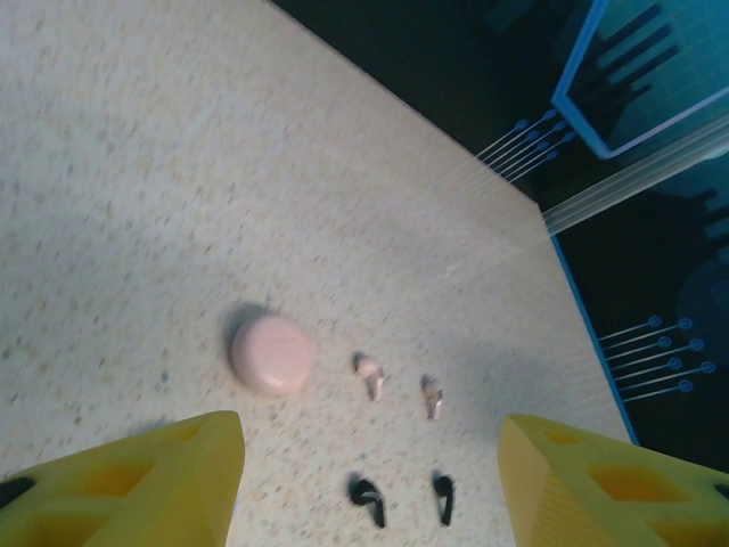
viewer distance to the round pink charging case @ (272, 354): 247mm
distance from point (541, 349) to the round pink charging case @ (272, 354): 434mm
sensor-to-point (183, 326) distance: 237mm
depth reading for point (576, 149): 746mm
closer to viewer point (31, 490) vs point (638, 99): point (31, 490)
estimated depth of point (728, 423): 645mm
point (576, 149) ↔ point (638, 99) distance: 112mm
